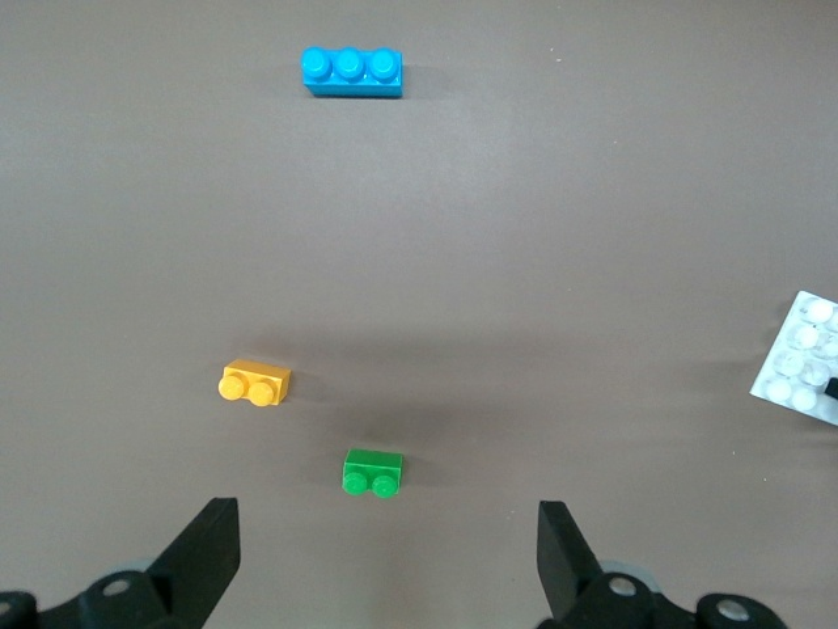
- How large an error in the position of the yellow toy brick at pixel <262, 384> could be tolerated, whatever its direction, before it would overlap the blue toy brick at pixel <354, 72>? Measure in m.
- Around 0.286 meters.
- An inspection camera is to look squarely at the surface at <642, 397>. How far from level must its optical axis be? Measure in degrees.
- Around 90°.
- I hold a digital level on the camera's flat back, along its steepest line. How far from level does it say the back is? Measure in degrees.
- Around 10°.
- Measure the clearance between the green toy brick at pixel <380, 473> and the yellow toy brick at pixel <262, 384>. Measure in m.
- Around 0.095 meters.
